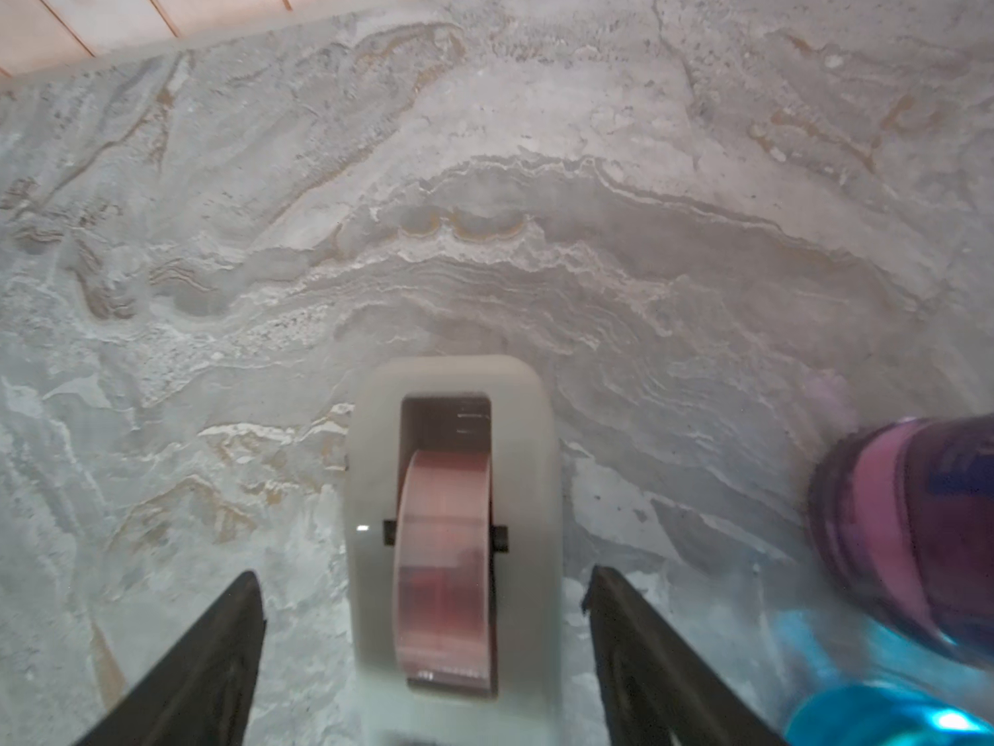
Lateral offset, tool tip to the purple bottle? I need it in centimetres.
right: 10.9

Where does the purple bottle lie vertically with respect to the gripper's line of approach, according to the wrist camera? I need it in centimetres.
up: 1.7

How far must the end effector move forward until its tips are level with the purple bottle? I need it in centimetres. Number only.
0.8

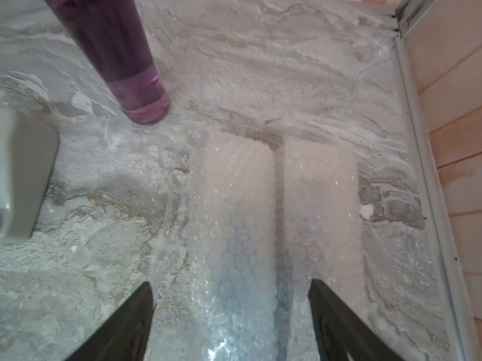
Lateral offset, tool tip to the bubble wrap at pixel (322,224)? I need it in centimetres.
right: 7.0

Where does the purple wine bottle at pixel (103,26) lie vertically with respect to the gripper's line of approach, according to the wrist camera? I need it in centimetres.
up: 11.3

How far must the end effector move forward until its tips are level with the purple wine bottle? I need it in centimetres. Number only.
10.5

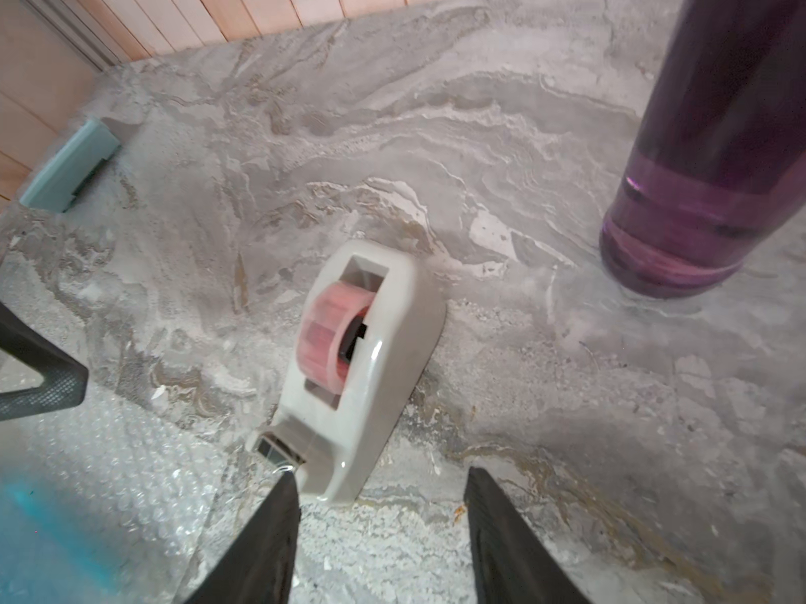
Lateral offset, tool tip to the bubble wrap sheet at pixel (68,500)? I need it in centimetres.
left: 22.9

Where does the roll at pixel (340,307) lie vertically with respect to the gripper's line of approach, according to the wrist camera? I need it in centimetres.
up: 1.8

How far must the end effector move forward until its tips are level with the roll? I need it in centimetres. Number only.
6.9

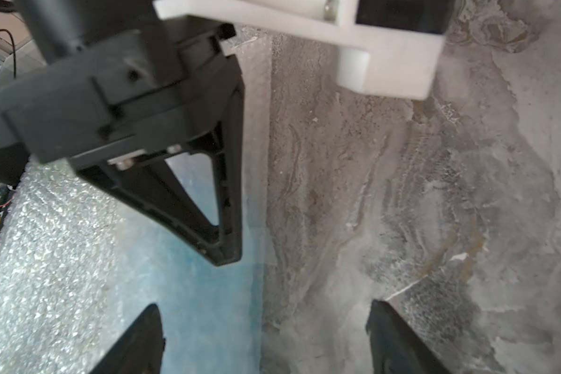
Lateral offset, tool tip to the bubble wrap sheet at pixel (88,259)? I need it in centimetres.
left: 16.1

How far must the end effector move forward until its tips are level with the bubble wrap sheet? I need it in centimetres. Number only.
14.1

